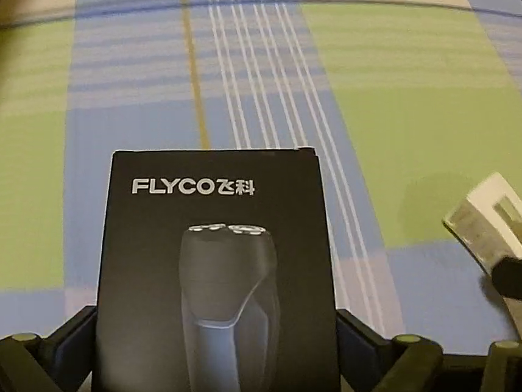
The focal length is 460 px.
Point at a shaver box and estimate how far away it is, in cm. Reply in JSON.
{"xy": [217, 325], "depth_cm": 12.1}
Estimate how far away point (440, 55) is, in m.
0.26
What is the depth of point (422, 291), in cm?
19.5
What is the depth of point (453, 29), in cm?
27.7
